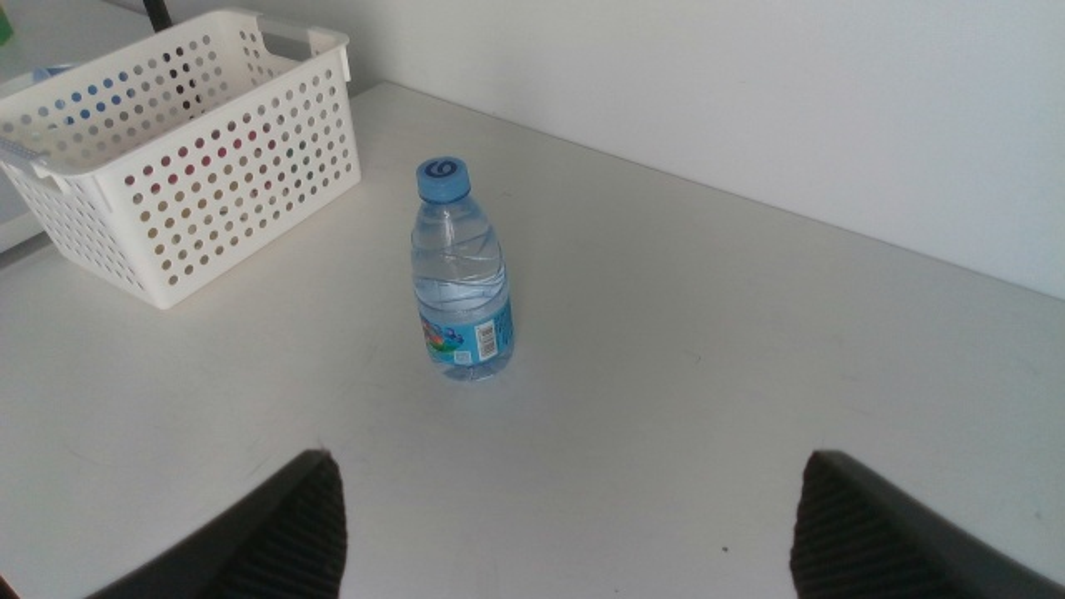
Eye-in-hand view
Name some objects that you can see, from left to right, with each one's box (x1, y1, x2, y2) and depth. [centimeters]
white plastic basket: [0, 10, 361, 309], 55.0 cm
clear plastic water bottle: [411, 156, 514, 381], 47.9 cm

